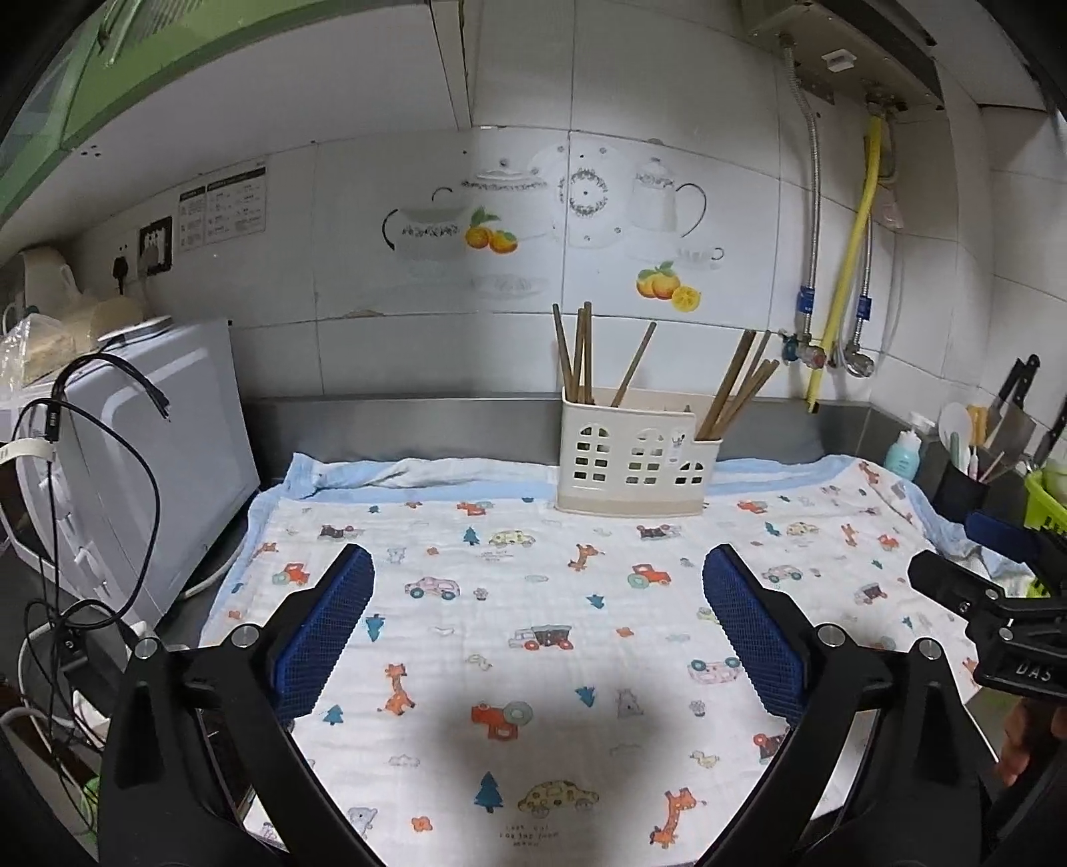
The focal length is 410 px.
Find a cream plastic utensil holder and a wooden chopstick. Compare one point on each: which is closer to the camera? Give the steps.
Cream plastic utensil holder: pixel (631, 459), depth ≈ 46.2 cm
Wooden chopstick: pixel (750, 335), depth ≈ 37.5 cm
Depths: 37.5 < 46.2
Closer: wooden chopstick
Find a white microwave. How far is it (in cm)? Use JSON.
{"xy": [198, 453], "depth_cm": 34.0}
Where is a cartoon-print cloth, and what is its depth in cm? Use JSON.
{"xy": [539, 690], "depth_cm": 27.3}
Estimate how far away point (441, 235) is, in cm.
46.2
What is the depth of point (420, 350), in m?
0.52
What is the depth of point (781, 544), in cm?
43.6
